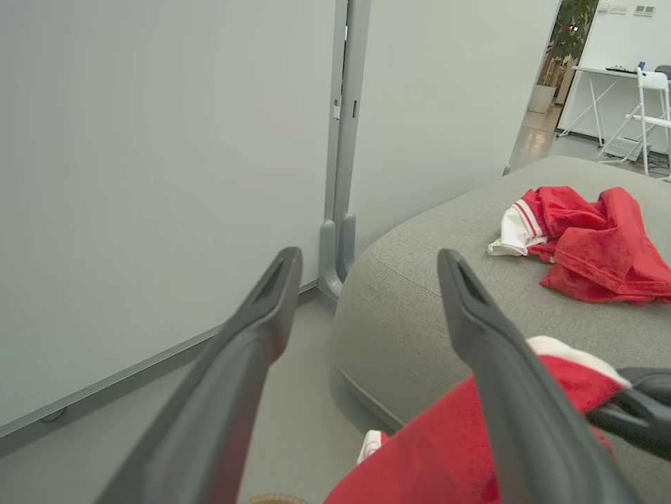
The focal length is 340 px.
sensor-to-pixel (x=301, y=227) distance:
29.0 inches
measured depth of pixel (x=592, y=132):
127.0 inches
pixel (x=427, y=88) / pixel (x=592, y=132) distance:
138.3 inches
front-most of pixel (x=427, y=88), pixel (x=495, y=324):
Pixel (x=495, y=324)
